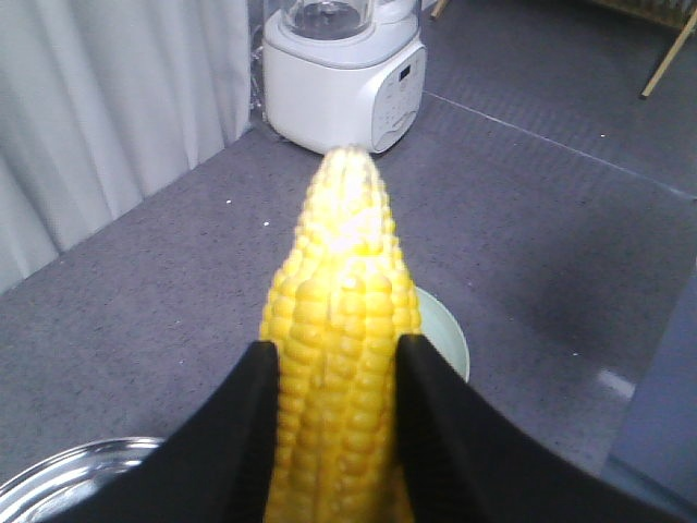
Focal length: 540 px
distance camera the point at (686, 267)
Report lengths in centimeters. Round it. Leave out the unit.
68
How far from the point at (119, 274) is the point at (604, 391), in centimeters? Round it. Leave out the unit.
57
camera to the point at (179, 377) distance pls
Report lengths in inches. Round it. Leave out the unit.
22
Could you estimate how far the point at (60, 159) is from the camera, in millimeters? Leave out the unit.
636
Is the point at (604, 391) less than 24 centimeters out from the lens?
No.
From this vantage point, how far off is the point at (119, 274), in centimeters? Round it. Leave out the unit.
66
